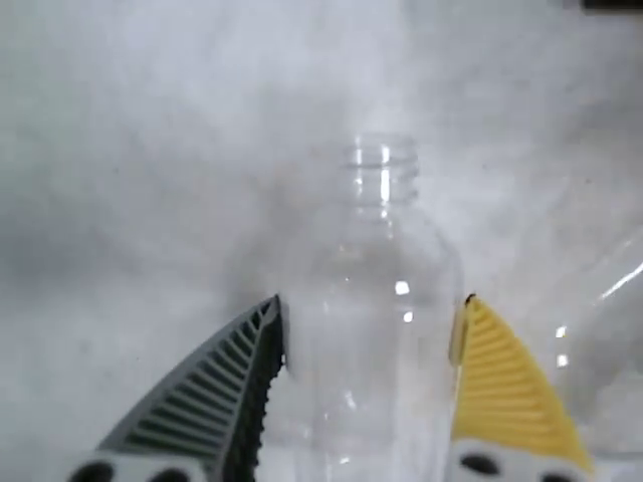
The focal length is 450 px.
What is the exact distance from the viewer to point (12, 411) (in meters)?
0.14

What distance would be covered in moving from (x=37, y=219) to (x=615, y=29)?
149 mm

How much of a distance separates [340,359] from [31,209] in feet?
0.30

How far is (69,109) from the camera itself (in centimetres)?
11.0

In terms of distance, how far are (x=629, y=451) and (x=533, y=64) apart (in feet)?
0.42

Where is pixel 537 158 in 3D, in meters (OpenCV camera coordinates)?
(0.053, -0.021, 0.113)

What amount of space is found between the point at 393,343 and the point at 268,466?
6.2cm

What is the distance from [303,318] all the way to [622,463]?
4.71 inches

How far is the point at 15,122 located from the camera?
0.11m

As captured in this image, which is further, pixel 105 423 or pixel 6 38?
pixel 105 423

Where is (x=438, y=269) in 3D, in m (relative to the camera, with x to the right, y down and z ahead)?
(0.031, 0.007, 0.122)

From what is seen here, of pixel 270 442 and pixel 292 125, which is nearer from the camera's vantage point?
pixel 292 125

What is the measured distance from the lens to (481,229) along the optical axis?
0.12m

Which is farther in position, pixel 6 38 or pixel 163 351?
pixel 163 351

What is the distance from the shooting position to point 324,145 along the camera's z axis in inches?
4.42

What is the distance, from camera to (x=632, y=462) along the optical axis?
0.15m

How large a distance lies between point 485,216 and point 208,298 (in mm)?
79

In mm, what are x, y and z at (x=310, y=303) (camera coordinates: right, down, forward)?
(-3, 17, 124)

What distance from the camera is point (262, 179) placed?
11.6 centimetres

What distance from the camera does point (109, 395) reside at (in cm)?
14.1

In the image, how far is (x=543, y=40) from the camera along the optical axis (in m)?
0.10
